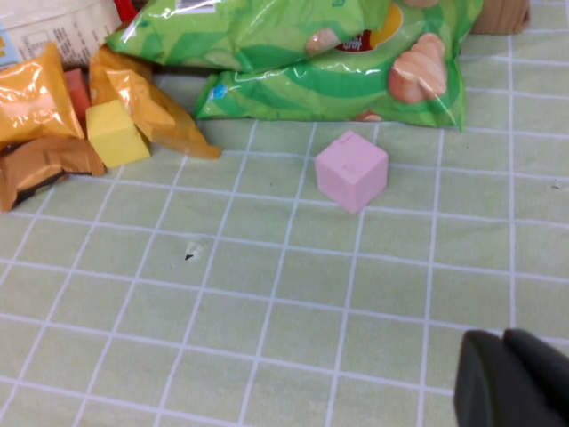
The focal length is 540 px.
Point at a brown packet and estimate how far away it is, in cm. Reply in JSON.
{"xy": [34, 165], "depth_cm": 40.7}
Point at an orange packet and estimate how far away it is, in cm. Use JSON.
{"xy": [119, 77], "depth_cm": 39.1}
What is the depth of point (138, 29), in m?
0.374
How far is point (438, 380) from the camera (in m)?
0.303
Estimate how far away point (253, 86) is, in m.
0.396
